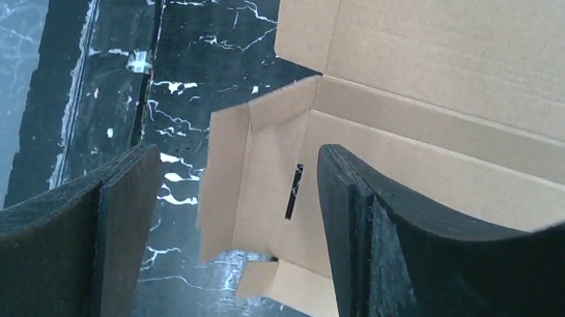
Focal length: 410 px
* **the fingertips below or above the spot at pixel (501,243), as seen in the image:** Above
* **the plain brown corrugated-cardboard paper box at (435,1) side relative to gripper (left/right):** Right
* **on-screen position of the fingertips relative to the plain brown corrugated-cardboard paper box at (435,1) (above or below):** Below
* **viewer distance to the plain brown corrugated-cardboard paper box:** 16.6 cm
